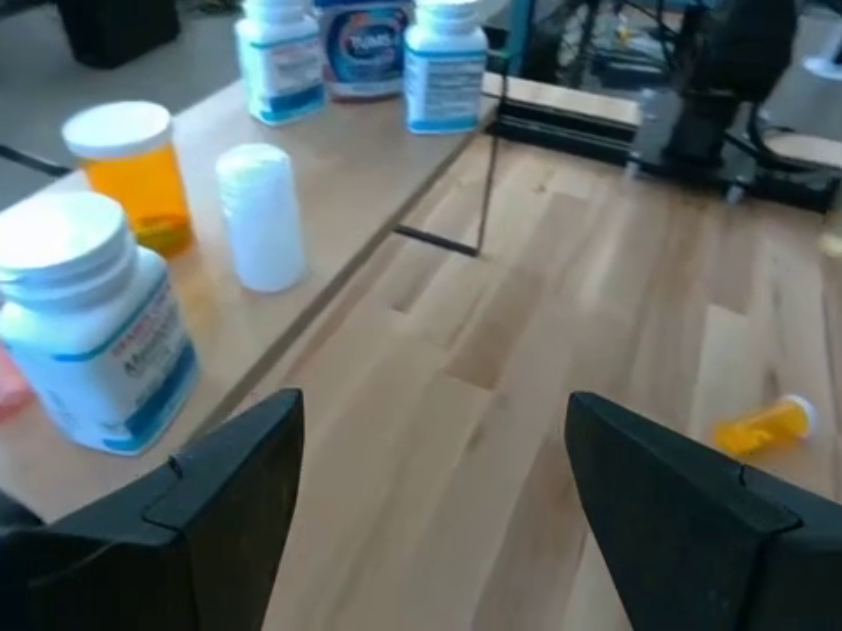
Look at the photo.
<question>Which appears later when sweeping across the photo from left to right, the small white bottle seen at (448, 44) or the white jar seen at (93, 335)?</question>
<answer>the small white bottle</answer>
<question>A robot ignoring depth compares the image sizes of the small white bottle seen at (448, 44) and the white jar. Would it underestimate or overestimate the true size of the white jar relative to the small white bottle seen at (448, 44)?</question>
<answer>overestimate</answer>
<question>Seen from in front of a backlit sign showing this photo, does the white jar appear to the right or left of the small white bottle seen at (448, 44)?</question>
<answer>left</answer>
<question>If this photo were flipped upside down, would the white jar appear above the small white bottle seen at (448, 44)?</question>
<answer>yes</answer>
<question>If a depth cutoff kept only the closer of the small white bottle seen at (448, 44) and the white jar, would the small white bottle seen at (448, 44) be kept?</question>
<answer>no</answer>
